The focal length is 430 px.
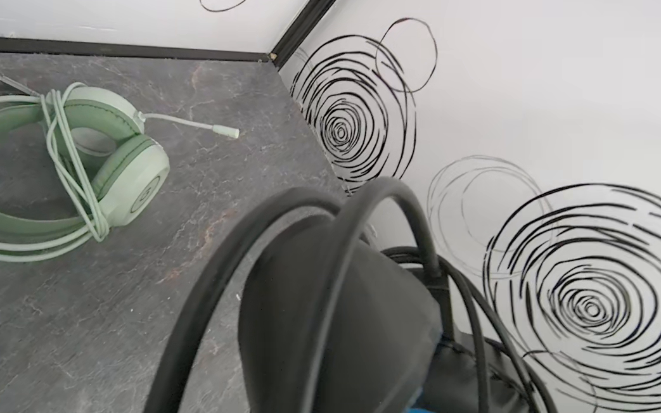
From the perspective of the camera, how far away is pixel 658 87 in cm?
61.0

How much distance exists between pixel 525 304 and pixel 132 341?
619 millimetres

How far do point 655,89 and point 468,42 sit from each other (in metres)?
0.252

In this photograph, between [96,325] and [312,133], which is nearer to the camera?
[96,325]

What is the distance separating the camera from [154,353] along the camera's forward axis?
0.447 m

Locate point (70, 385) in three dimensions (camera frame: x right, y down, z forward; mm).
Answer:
(-251, 161, 379)

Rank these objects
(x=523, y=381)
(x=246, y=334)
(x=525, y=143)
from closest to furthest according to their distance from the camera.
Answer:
1. (x=246, y=334)
2. (x=523, y=381)
3. (x=525, y=143)

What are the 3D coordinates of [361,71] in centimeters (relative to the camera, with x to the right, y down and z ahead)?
(5.4, -24.5, 84.2)

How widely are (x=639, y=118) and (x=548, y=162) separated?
0.117 m

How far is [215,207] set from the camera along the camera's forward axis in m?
0.600

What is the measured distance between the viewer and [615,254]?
67.1 centimetres

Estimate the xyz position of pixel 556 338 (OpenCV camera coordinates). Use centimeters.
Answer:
(35.3, 19.8, 73.7)

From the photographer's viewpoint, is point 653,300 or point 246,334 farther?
point 653,300

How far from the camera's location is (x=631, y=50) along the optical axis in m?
0.617

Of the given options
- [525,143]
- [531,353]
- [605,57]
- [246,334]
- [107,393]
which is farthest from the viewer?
[531,353]

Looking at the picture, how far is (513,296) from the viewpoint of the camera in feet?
2.498

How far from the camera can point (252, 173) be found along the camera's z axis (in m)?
0.682

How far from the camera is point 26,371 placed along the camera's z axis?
35.8cm

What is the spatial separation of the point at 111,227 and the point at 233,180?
23.5 cm

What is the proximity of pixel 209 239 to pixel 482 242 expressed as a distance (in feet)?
1.548

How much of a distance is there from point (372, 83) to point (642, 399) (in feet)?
2.054

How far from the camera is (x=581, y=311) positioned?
0.710 meters

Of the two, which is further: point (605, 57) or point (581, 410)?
point (581, 410)
